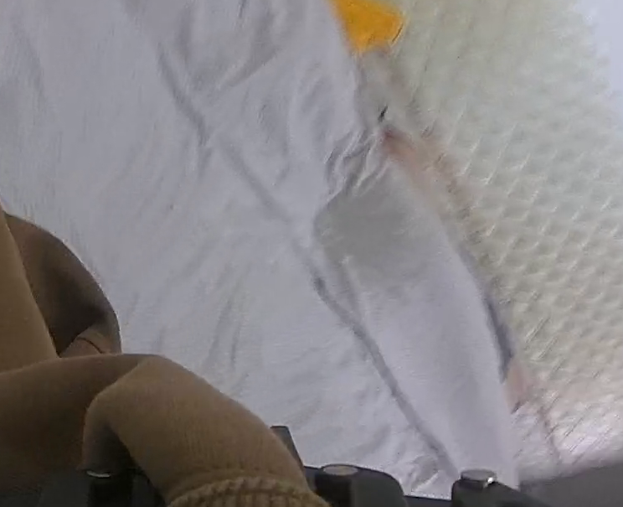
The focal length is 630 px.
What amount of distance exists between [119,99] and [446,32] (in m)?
0.653

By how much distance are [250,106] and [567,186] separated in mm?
703

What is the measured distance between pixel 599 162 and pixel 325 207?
60.3 cm

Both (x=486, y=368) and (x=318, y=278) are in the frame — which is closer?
(x=318, y=278)

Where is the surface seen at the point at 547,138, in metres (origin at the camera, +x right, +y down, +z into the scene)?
(0.441, -0.214, 1.090)

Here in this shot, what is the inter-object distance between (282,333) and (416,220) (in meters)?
0.288

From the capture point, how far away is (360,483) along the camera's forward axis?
0.096 metres

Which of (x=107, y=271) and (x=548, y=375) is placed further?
(x=548, y=375)

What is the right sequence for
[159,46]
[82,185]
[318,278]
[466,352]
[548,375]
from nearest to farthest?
[82,185], [159,46], [318,278], [466,352], [548,375]

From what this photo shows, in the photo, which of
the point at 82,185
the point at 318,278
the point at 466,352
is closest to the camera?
the point at 82,185

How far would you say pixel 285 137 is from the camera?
772 millimetres

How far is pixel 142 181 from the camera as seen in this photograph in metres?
0.567

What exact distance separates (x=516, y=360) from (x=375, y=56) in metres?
0.743

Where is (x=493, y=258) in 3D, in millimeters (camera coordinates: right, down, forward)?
(371, 7, 1231)

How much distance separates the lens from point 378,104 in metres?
1.091

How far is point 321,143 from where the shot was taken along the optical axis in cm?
81.8

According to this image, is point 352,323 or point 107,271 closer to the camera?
point 107,271

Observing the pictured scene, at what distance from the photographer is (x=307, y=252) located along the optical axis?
32.34 inches

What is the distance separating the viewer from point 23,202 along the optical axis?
421 mm

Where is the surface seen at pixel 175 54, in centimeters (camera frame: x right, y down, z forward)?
(-14.4, -22.1, 65.2)

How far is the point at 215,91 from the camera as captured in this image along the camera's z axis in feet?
2.268

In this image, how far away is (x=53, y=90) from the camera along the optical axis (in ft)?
1.562

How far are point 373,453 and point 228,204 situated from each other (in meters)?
0.403
